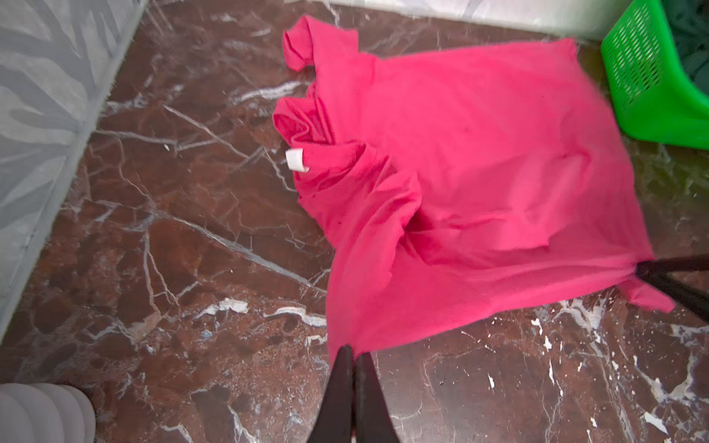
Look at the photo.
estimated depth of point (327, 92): 0.31 m
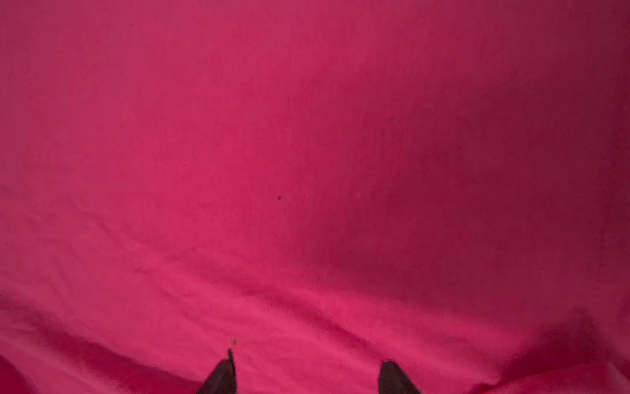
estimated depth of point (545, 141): 0.12 m
